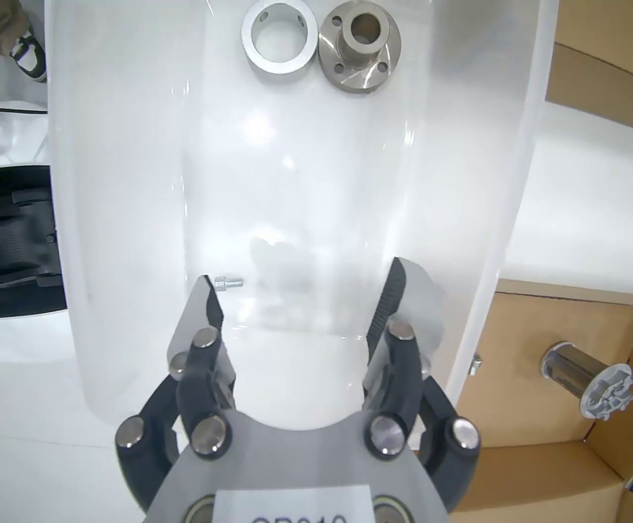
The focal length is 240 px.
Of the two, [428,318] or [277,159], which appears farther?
[277,159]

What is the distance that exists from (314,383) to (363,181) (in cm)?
19.5

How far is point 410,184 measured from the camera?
18.7 cm

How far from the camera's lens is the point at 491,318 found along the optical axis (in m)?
0.223

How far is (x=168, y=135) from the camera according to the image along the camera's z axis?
0.573 feet

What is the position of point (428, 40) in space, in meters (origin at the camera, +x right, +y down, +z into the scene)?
(0.087, -0.155, 0.155)

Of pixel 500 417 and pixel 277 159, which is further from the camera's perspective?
pixel 500 417

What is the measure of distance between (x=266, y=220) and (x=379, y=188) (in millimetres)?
95

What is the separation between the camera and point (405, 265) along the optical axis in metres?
0.105

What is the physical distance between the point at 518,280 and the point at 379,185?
0.163 meters

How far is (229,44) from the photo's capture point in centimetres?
16.1

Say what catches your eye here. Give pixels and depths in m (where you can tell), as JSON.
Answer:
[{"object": "small screw", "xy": [227, 283], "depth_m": 0.205}, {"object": "hub", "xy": [359, 47], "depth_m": 0.140}, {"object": "ring", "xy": [278, 41]}]

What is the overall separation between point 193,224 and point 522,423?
413mm

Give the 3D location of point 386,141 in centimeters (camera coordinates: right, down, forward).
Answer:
(6.2, -9.1, 18.1)

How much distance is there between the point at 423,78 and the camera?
0.168 m

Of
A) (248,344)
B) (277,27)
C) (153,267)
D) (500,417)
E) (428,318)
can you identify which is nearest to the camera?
(428,318)

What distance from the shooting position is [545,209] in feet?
0.651

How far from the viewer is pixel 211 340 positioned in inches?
3.29
